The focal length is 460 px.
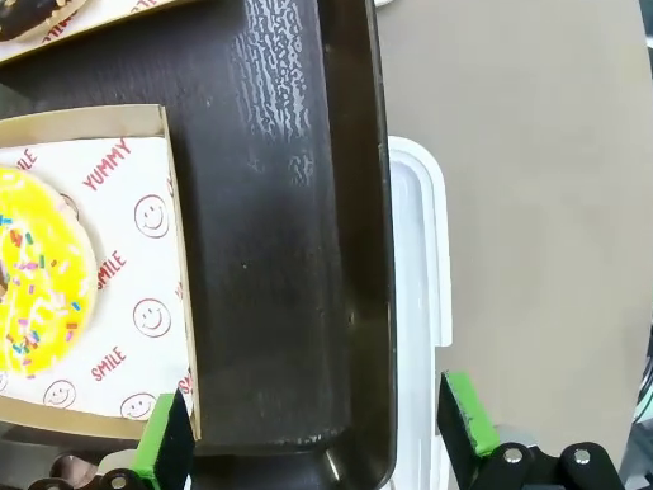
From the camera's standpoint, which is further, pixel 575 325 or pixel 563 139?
pixel 575 325

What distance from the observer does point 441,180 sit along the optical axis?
35.5cm

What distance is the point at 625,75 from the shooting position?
1.187 feet

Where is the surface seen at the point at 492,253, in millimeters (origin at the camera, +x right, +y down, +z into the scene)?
(149, 7, 395)

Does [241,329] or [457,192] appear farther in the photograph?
[457,192]

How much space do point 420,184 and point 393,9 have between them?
151 millimetres

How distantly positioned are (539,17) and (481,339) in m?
0.30

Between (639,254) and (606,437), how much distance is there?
22.3 cm

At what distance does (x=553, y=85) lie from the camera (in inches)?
14.35

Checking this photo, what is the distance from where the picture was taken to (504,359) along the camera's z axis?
1.367ft

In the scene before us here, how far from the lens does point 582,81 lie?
1.193ft

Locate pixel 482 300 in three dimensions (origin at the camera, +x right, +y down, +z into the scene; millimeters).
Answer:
(144, 50, 404)

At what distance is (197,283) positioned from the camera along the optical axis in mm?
210

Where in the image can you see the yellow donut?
(6, 269)

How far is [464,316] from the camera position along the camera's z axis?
406mm

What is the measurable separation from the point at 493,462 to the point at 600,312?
15.86 inches

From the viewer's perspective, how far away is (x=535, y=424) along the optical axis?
0.43 metres

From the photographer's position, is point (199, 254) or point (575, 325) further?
point (575, 325)
